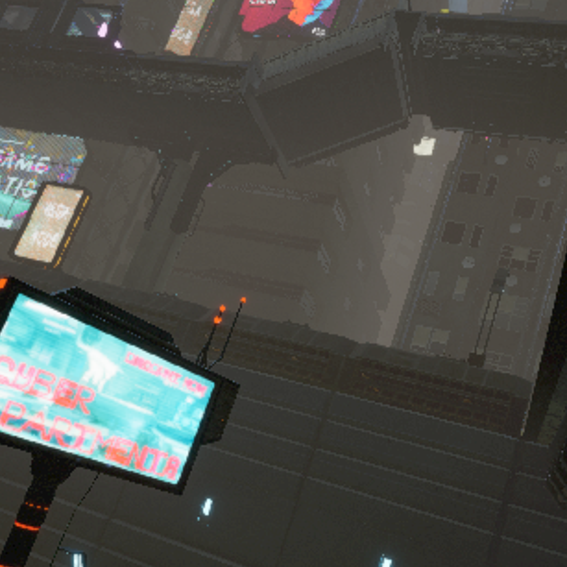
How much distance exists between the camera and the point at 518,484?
15.3 metres

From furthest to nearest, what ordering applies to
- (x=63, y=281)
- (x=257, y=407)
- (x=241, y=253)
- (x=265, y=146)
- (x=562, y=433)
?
1. (x=241, y=253)
2. (x=265, y=146)
3. (x=63, y=281)
4. (x=257, y=407)
5. (x=562, y=433)

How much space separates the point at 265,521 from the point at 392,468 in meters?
4.31

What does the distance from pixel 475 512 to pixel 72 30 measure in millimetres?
42837

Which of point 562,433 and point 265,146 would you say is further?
point 265,146

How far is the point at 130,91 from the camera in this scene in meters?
29.6

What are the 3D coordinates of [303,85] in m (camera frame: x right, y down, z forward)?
(1.05, -7.86, 26.61)

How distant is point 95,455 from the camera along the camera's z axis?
21.0ft

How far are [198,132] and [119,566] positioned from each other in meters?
20.0

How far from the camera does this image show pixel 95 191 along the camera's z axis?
42.9 metres

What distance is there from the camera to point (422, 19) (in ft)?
79.9

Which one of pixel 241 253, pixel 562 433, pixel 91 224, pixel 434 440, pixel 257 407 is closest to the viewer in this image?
pixel 562 433

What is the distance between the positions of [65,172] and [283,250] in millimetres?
16777

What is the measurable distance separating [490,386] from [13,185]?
1437 inches

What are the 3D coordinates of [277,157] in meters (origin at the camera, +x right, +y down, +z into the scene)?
(-0.05, -5.46, 29.02)

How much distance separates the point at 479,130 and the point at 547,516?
1810 cm

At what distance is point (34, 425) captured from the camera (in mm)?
6082

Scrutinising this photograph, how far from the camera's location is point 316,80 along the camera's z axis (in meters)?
26.5

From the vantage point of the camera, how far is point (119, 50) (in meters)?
29.9

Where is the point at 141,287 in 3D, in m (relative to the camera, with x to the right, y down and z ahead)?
(-6.08, 0.43, 27.33)

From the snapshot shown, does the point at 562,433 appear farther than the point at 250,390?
No

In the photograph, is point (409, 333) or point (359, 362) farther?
point (409, 333)

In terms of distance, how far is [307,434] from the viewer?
18101 millimetres
